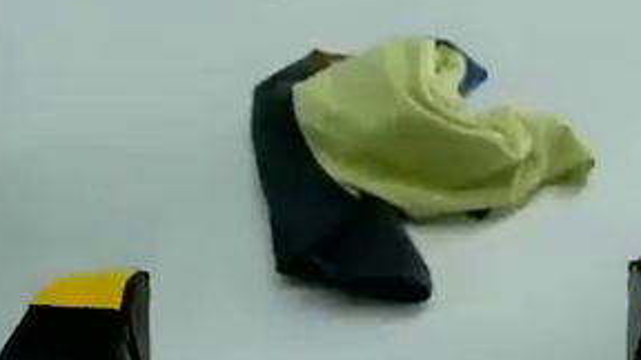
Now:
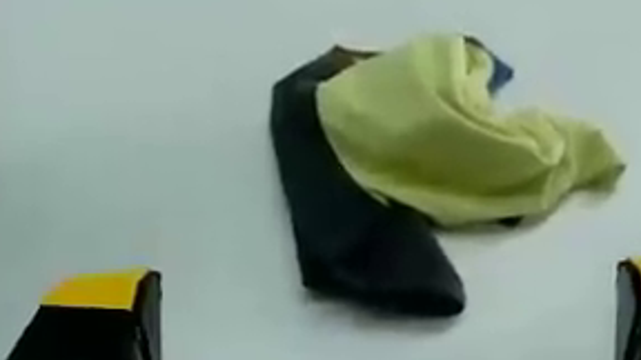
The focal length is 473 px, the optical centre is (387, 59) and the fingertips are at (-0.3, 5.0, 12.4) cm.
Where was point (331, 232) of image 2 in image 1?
[306, 225]
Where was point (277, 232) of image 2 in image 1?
[255, 226]
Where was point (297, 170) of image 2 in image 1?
[274, 166]
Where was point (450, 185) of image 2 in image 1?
[420, 179]
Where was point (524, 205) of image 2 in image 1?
[492, 198]
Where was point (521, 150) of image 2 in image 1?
[487, 143]
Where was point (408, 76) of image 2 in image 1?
[380, 76]
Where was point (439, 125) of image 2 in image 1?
[408, 121]
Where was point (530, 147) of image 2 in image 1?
[496, 141]
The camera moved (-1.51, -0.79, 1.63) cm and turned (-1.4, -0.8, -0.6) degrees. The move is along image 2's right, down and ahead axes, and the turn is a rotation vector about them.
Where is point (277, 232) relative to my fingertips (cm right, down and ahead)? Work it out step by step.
Same point in image 1: (255, 226)
Lens distortion: significant, but it mostly cancels in the depth
With the camera's turn undone = (255, 226) rotated by (1.4, 0.8, 0.6) degrees = (261, 211)
Parallax in y = 211 − 232 = -21 px
Pixels from centre = 211 − 59 = 152 px
Depth = (focal length × move down − pixels from centre × move ahead) / parallax = (473 × (-0.79) − 152 × 1.63) / (-21) = (-373.67 − 247.76) / (-21) = -621.43 / (-21) = 29.6 cm
Right of the camera ≈ -7.4 cm
Down from the camera ≈ 11.6 cm
Offset = (right, down, depth) − fingertips = (-7.4, 11.6, 29.6) − (-0.3, 5.0, 12.4) = (-7.1, 6.6, 17.2) cm
If I closed now, would that point be between the fingertips? no
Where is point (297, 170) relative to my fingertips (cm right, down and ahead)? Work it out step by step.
Same point in image 1: (274, 166)
Lens distortion: too large to triangulate
Depth by eye ≈ 32.1 cm
Right of the camera ≈ -6.3 cm
Down from the camera ≈ 7.8 cm
Offset = (right, down, depth) − fingertips = (-6.3, 7.8, 32.1) − (-0.3, 5.0, 12.4) = (-6.0, 2.8, 19.7) cm
If I closed now, would that point be between the fingertips? no
